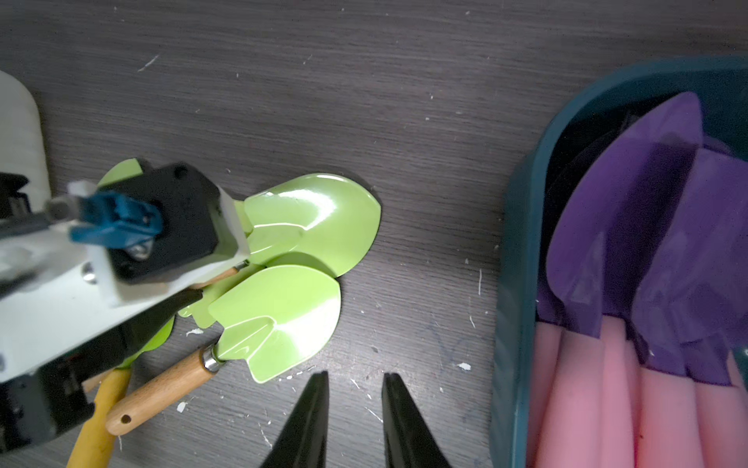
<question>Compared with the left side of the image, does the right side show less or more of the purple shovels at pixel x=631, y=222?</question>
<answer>more</answer>
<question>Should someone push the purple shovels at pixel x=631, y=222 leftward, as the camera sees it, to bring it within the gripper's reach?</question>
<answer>yes</answer>
